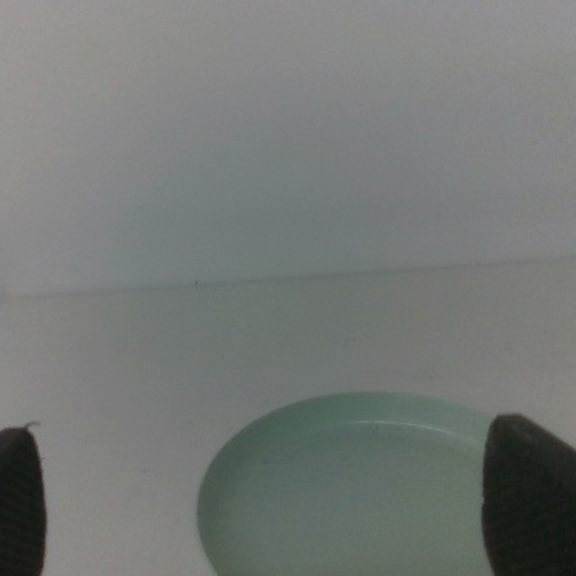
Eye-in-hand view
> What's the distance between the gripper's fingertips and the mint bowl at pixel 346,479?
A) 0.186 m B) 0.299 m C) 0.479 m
B
